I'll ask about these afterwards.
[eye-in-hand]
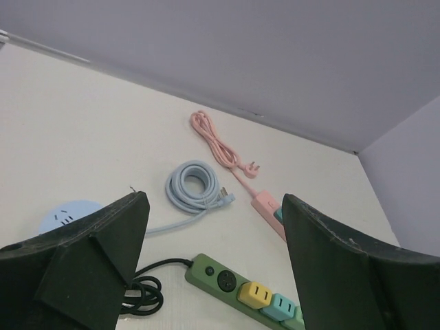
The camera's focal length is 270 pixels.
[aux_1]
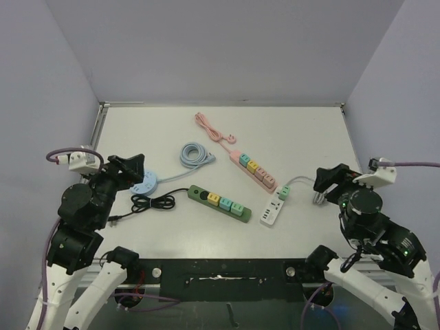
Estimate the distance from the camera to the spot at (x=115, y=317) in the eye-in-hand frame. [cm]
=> approx. 10.6 cm
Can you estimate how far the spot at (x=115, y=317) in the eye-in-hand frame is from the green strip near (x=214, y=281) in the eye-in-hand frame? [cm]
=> approx. 37.3 cm
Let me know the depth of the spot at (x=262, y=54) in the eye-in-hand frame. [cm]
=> approx. 68.8 cm
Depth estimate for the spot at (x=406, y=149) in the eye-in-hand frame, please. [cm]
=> approx. 90.6 cm
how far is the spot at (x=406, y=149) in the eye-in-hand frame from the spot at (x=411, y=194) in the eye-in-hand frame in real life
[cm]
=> approx. 15.8 cm
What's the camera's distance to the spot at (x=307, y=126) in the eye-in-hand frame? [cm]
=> approx. 92.7 cm
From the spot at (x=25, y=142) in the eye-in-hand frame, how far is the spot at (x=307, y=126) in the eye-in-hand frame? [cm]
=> approx. 79.3 cm
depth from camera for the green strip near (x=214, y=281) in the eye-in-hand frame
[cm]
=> approx. 45.3 cm
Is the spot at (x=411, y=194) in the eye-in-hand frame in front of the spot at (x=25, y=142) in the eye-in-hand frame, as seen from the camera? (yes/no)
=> no
